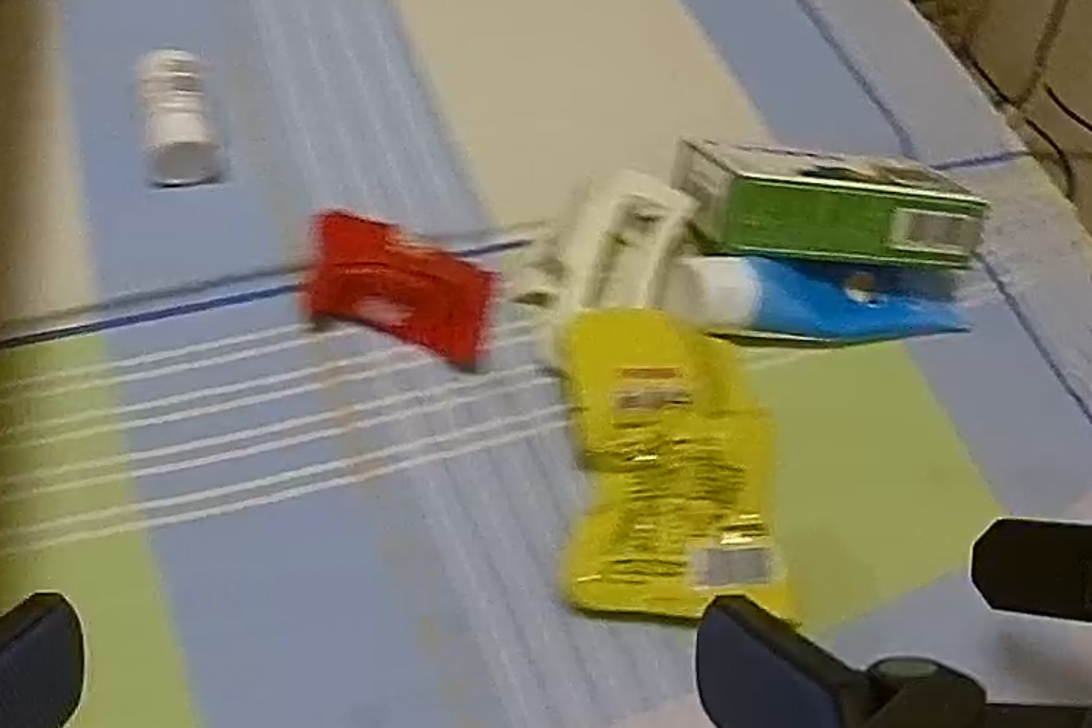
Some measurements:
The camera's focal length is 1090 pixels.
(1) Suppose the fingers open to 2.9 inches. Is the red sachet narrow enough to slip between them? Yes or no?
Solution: yes
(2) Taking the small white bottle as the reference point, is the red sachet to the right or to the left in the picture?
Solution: right
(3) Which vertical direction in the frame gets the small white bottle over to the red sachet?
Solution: down
